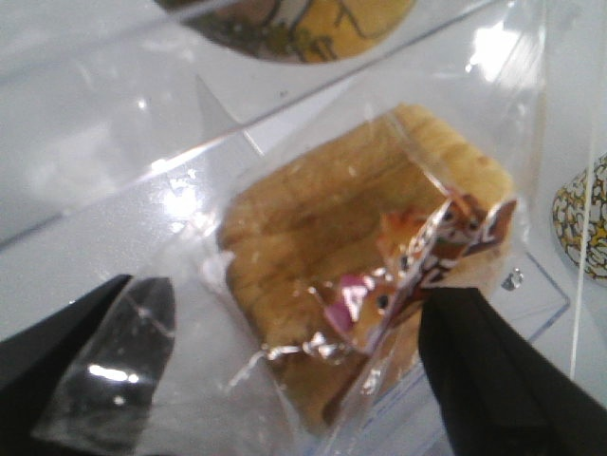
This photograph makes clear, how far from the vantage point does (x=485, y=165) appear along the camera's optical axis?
4.45 inches

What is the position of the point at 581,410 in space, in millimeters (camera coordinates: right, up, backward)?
(42, -31, -71)

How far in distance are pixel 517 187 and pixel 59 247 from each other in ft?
1.001

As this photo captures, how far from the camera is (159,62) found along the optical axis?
32.8 centimetres

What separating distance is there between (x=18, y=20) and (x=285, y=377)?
335 mm

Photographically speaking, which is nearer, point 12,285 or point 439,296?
point 439,296

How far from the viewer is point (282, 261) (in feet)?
0.344

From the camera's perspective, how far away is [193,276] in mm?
261

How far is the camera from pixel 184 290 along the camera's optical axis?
0.256 meters

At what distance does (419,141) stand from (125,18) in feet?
0.972

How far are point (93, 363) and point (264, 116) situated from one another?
262 mm

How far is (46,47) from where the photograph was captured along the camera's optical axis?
316 millimetres

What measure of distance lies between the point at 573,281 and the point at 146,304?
0.309 m

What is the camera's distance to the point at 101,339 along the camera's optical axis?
8.5cm

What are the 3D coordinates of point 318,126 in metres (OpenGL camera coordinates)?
(0.010, 0.057, -0.333)

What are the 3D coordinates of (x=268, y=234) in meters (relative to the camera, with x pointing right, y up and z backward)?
(-0.008, -0.006, -0.110)

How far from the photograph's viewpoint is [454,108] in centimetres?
36.5

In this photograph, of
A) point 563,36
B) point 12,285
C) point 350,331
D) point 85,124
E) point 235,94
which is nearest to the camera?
point 350,331

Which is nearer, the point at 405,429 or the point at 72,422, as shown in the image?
the point at 72,422

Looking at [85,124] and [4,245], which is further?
[85,124]

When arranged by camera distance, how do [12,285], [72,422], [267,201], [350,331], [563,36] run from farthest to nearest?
[563,36]
[12,285]
[267,201]
[350,331]
[72,422]

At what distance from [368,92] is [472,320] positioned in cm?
28.6

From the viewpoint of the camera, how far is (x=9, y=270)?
25.0cm
